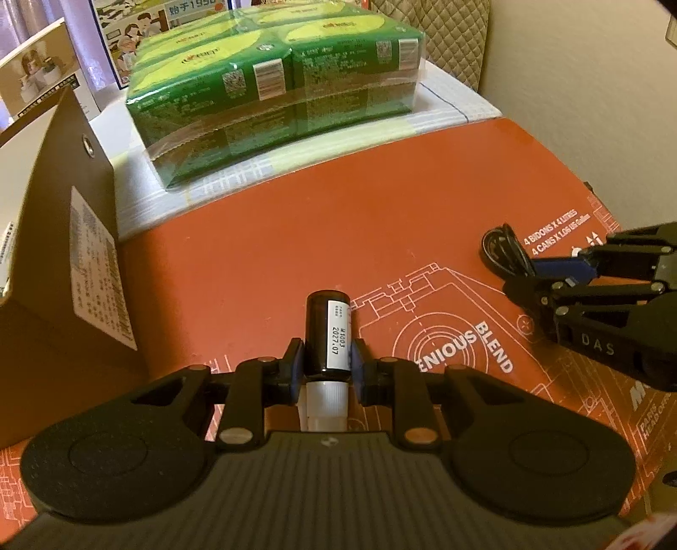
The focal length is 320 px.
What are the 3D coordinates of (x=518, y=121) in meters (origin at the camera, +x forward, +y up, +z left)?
(0.728, 0.429, -0.551)

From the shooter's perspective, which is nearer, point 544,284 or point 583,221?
point 544,284

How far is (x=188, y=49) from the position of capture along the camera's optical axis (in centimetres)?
21.8

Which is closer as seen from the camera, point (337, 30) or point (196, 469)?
point (196, 469)

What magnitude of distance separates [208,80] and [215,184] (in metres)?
0.09

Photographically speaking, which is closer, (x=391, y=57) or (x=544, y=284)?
(x=544, y=284)

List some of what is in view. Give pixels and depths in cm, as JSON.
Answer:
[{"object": "little bottle", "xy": [327, 339], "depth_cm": 14.5}]

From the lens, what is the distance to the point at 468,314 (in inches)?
7.40

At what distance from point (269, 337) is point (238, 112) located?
173 mm

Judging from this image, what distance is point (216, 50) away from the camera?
20.8 cm

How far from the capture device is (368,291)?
0.657 feet

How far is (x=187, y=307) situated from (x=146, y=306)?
0.112 feet

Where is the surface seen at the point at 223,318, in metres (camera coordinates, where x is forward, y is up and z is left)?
(0.192, -0.032, 0.068)

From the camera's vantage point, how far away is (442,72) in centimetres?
37.2

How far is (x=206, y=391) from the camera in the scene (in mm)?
87

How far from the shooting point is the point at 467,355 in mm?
174

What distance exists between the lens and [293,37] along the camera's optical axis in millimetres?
214

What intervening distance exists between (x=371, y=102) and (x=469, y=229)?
0.501ft
